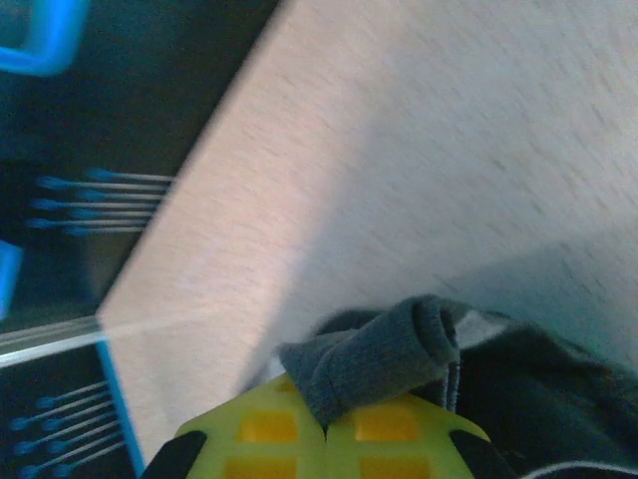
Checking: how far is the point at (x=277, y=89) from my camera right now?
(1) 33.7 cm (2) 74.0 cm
(1)
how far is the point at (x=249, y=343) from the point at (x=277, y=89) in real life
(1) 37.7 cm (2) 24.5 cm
(2)
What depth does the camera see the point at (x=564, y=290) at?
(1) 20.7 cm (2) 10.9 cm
(1)
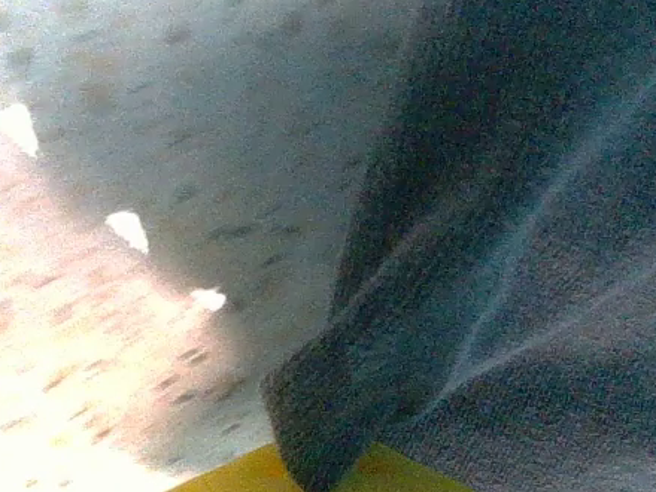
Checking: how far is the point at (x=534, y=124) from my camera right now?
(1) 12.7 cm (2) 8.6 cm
(2)
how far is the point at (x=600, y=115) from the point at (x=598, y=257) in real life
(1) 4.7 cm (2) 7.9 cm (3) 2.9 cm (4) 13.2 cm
(3)
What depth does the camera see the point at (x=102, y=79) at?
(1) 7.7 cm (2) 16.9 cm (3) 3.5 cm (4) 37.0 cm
(1)
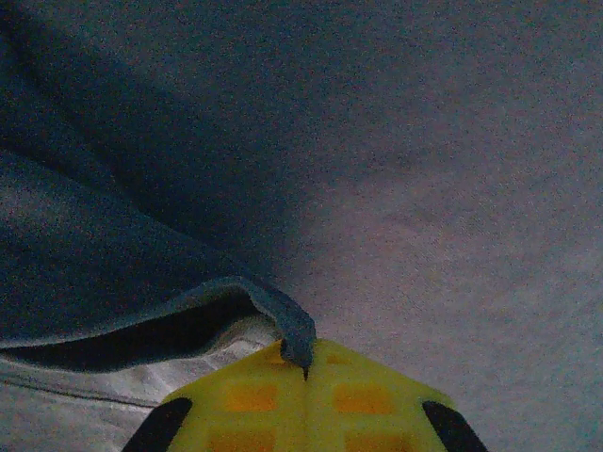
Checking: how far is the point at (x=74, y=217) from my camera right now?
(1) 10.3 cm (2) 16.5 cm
(1)
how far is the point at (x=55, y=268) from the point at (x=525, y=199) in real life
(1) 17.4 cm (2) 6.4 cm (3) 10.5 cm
(1)
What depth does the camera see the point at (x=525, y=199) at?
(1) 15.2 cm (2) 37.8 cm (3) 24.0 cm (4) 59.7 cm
(1)
